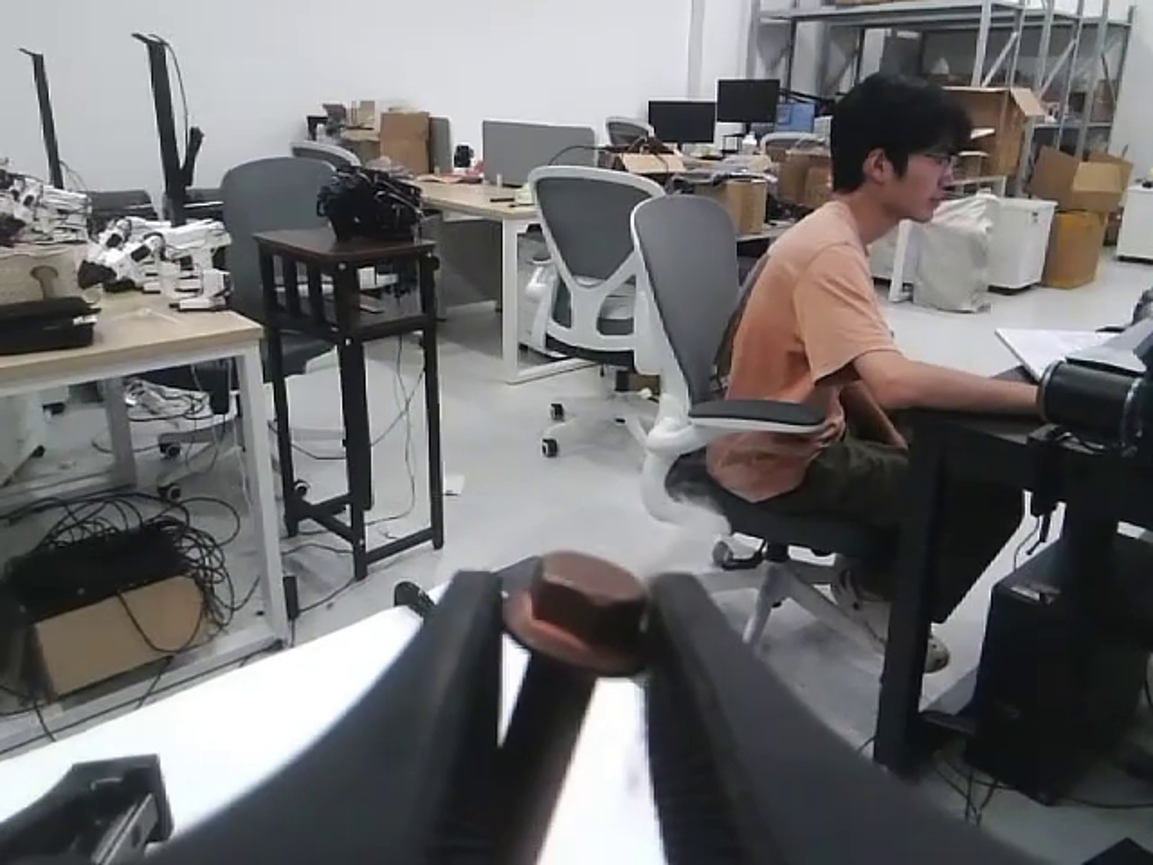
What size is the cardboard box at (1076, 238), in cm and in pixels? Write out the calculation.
Real size: about 46.3 cm
Edges: (1068, 287), (1082, 211)
Apparent size = sqrt((1082 - 1068)^2 + (287 - 211)^2) = 77 px
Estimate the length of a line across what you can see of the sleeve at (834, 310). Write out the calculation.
Real size: about 13.8 cm
Edges: (797, 324), (873, 296)
Apparent size = sqrt((873 - 797)^2 + (324 - 296)^2) = 81 px
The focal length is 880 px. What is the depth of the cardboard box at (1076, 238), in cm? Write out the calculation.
Distance from the camera = focal length * real size / apparent size = 880 * 46.3 / 77 = 529.1 cm
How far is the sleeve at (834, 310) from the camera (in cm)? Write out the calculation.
Distance from the camera = focal length * real size / apparent size = 880 * 13.8 / 81 = 149.9 cm
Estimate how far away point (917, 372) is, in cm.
139.0
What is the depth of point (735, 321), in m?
1.780
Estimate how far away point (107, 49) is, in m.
3.610
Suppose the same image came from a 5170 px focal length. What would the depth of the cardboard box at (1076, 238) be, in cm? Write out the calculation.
Distance from the camera = focal length * real size / apparent size = 5170 * 46.3 / 77 = 3108.7 cm
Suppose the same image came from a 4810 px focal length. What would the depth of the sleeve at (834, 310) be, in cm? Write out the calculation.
Distance from the camera = focal length * real size / apparent size = 4810 * 13.8 / 81 = 819.5 cm
